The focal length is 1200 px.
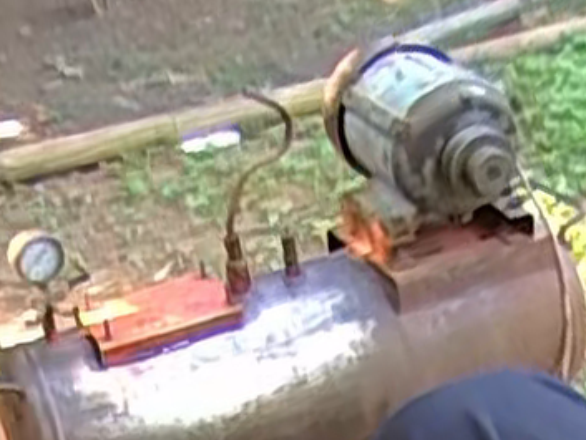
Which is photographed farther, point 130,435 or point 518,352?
point 518,352

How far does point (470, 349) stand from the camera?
54.11 inches

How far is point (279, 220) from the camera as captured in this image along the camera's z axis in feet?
7.645

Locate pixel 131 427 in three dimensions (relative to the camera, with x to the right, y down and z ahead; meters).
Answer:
(-0.167, 0.215, 1.233)

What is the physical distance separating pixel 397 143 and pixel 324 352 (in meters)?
0.245

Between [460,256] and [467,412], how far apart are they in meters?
0.779

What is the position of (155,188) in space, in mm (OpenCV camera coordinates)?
(-290, -66, 2511)

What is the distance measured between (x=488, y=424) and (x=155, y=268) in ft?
5.512

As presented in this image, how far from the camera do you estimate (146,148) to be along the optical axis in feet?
8.827

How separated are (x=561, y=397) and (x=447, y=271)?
0.755 meters

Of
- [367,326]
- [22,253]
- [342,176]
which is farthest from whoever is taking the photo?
[342,176]

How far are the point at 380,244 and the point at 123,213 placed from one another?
1.248m

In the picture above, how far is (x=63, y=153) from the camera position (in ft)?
8.738

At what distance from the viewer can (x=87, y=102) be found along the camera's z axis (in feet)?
9.638

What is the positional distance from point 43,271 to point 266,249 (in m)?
1.104

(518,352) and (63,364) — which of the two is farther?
(518,352)

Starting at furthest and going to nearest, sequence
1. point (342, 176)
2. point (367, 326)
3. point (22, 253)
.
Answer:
1. point (342, 176)
2. point (367, 326)
3. point (22, 253)

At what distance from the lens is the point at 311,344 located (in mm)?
1292

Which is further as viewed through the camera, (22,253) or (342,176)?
(342,176)

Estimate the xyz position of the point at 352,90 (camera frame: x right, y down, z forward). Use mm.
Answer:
(65, -141, 1312)

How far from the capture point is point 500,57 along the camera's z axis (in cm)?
275.2

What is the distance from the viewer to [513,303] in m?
1.372

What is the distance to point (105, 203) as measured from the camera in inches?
99.58
